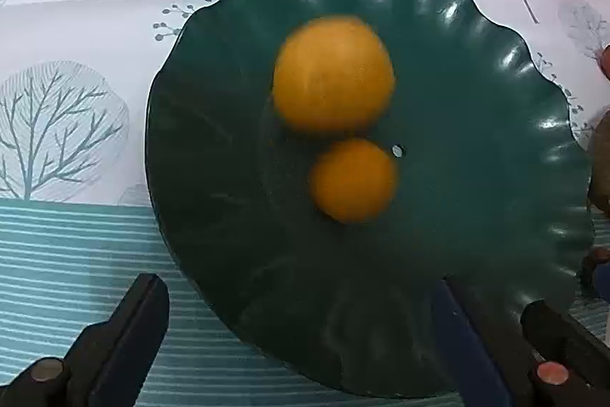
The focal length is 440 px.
- true width of the large dull-orange fruit at (334,68): 0.051 m
